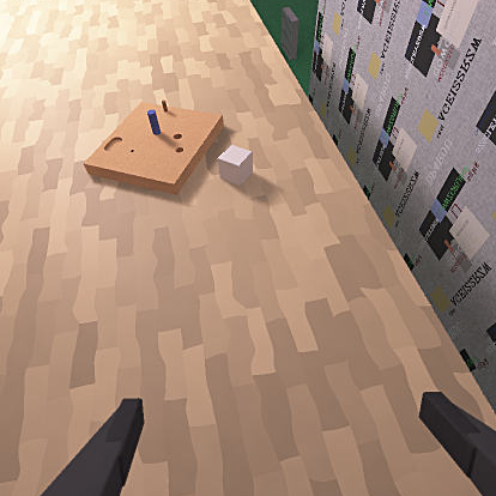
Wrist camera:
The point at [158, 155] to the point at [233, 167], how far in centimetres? 10.9
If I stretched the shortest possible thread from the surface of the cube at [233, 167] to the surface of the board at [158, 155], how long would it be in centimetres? 4.0
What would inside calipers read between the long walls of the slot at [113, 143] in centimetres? 1.7
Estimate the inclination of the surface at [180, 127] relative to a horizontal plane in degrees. 0
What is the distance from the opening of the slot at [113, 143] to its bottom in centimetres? 0.4
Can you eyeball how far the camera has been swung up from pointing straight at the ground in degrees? 39
